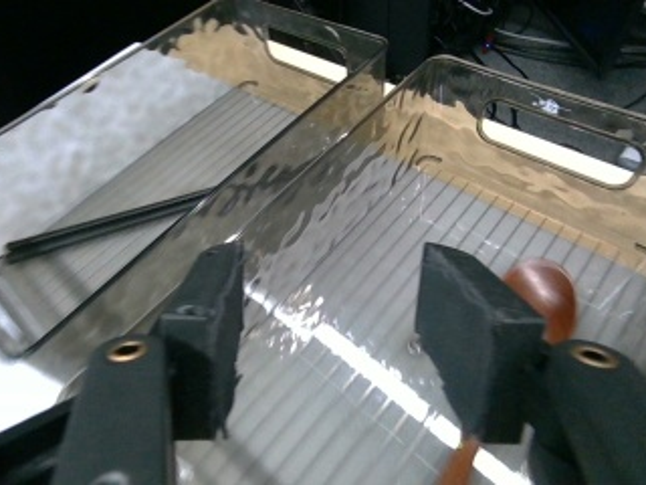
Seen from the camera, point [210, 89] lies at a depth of 0.366 m.
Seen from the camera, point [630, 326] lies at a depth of 0.226 m.
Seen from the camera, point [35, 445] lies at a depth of 0.057 m.
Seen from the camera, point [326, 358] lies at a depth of 0.234 m.
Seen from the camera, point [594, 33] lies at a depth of 1.195 m.
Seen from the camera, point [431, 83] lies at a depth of 0.269 m.
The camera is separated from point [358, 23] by 1.284 m.
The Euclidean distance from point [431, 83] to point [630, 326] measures 0.167 m.
